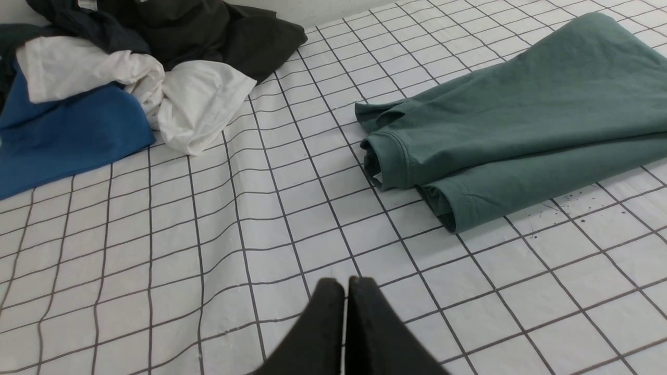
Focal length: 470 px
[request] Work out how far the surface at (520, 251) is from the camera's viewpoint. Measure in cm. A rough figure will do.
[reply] about 40 centimetres
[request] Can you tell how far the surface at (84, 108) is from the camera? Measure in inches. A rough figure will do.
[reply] about 24 inches
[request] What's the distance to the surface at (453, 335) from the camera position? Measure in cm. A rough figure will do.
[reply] about 36 centimetres
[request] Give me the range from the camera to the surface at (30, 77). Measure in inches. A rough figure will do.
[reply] about 24 inches
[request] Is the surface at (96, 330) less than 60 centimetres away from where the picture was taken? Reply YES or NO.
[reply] YES
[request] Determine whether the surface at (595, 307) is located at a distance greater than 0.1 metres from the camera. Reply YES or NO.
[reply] YES
